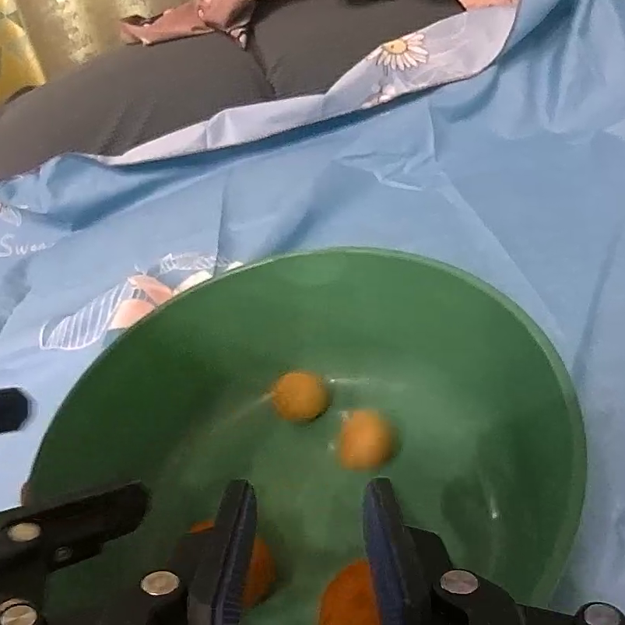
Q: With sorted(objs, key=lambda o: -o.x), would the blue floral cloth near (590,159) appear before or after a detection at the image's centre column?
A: before
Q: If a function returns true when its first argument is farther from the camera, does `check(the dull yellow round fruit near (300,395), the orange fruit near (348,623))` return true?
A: yes
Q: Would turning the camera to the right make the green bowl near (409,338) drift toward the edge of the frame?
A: no
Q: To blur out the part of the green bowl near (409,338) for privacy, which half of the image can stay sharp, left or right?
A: left
